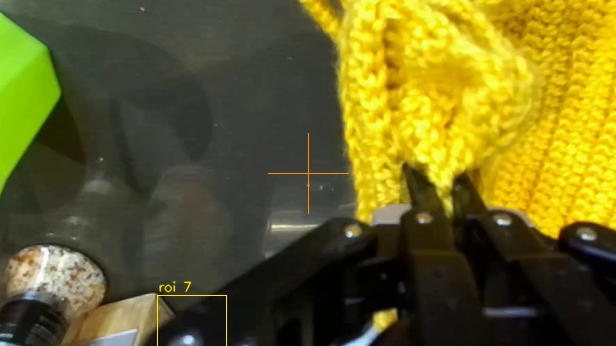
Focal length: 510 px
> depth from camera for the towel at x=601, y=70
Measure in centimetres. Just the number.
18.1
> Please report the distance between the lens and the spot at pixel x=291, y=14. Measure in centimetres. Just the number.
24.4
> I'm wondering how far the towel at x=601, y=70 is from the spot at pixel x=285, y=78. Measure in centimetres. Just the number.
14.8
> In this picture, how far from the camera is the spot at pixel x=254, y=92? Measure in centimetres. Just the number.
27.0
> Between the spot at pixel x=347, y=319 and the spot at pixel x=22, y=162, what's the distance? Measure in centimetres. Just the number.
25.1
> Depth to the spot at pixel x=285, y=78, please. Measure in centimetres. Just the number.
26.4
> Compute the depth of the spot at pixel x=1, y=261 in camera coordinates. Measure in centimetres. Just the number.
35.4
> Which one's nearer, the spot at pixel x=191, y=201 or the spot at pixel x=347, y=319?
spot at pixel x=347, y=319
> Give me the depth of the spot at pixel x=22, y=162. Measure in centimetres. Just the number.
30.3
